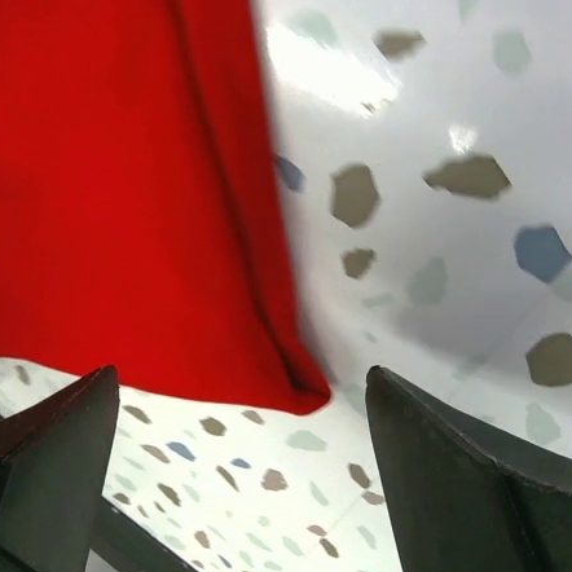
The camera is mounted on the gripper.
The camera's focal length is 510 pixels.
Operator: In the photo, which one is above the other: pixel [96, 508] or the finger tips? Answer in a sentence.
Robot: The finger tips appear above pixel [96, 508] in the photo.
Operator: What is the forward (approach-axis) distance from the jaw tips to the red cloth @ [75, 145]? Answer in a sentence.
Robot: That'd be 8.1 centimeters.
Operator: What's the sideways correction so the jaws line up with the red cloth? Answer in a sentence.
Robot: My estimate is 5.9 centimeters to the left.
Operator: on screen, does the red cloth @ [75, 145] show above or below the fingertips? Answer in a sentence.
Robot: The red cloth @ [75, 145] appears above the fingertips in the shot.
